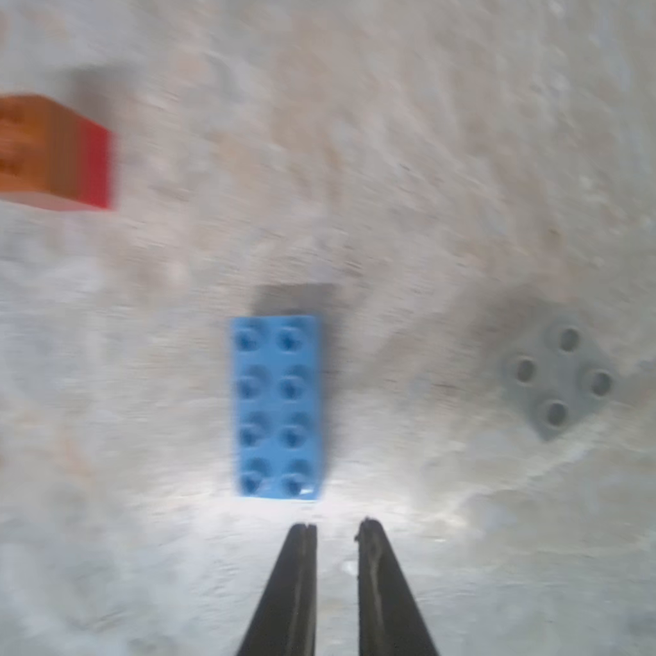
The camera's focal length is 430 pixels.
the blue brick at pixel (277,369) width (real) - 1.3 inches
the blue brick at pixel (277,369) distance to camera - 6.2 inches
